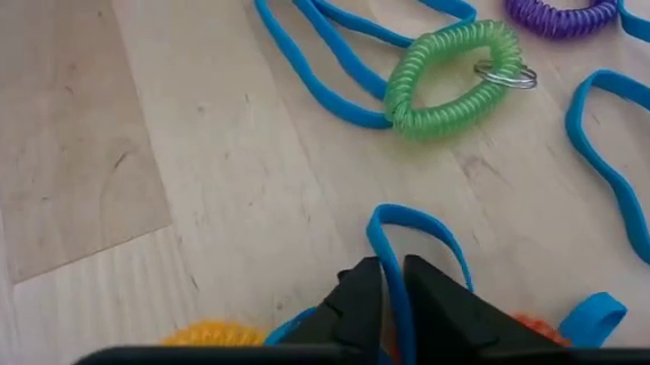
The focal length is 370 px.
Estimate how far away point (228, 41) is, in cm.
13.8
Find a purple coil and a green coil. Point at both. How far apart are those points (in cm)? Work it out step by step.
Purple coil: pixel (559, 24), depth ≈ 13.9 cm
Green coil: pixel (427, 123), depth ≈ 11.7 cm
Gap across the image ≈ 7.0 cm
Depth gap = 13.9 - 11.7 = 2.2 cm
Total distance = √(gap across the image² + depth gap²) = √(7.0² + 2.2²) = 7.3 cm
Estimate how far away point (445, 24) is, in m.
0.144
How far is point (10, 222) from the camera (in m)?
0.113
